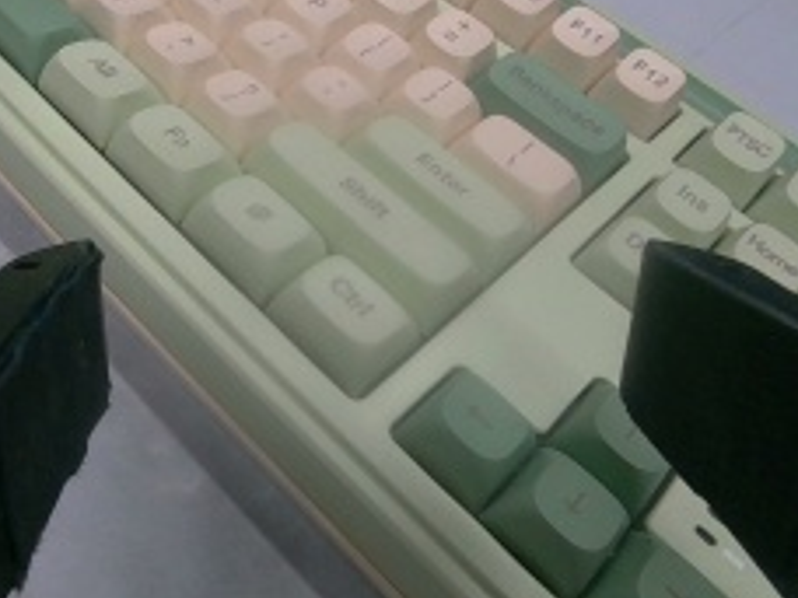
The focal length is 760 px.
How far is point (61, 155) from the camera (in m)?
0.148
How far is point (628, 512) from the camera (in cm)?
12.3
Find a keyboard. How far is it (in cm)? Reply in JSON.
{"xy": [372, 152], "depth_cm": 15.5}
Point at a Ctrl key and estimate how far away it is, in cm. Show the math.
Location: (337, 309)
Opposite edges: (301, 276), (390, 366)
Apparent size = √((390 − 301)² + (366 − 276)²) = 127 px
Actual size ≈ 2.2 cm
Depth = focal length × actual size / apparent size = 760 × 2.2 / 127 = 13.2 cm
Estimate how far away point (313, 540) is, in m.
0.134
